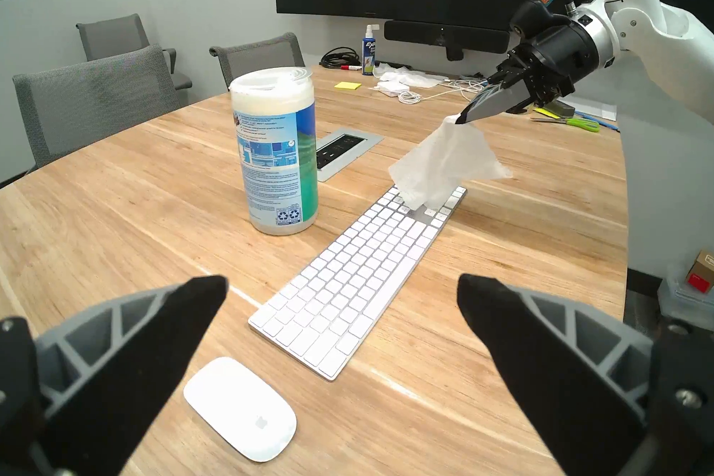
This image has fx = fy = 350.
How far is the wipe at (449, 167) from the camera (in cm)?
48.7
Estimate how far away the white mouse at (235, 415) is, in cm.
28.4
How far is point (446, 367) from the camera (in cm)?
33.0
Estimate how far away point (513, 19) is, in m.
0.375
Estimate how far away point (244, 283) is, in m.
0.423
